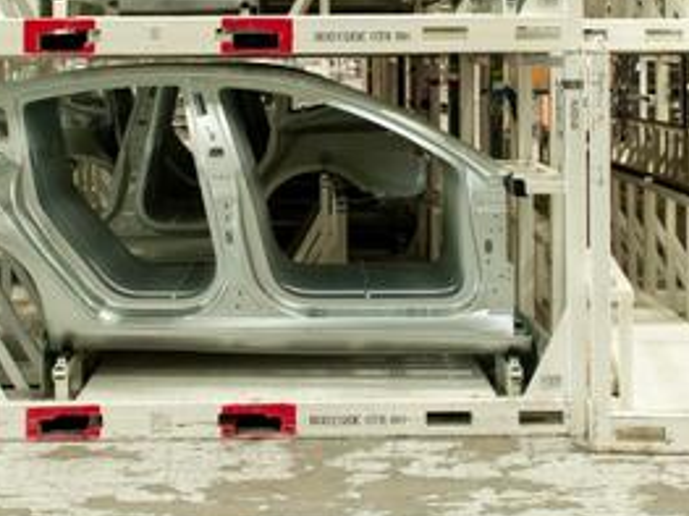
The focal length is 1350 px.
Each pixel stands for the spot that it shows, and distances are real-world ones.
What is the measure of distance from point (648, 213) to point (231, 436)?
3.49m

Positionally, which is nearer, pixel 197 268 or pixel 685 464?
pixel 685 464

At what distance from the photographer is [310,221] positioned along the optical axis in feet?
26.4

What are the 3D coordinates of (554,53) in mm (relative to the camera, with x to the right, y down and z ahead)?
(789, -772, 5089)

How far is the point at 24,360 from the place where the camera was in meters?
6.21

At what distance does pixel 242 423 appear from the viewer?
5.09 metres

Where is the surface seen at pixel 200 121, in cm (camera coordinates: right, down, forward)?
(-55, -52, 513)

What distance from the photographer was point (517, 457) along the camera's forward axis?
4.91m

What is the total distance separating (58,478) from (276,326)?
103 cm

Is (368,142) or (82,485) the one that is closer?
(82,485)

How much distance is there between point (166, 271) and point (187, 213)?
1.08m

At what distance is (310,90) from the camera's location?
5038 mm

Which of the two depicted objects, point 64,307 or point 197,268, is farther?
point 197,268

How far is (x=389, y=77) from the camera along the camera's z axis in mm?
10420

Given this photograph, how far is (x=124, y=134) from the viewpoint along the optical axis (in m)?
6.70

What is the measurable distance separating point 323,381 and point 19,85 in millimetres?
1701

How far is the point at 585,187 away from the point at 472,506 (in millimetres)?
1325

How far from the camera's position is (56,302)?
5.12m

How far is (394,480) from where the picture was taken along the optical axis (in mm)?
4613

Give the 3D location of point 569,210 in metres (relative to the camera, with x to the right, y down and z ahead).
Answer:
(0.84, -0.18, 5.06)

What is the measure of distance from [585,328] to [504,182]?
0.63 metres
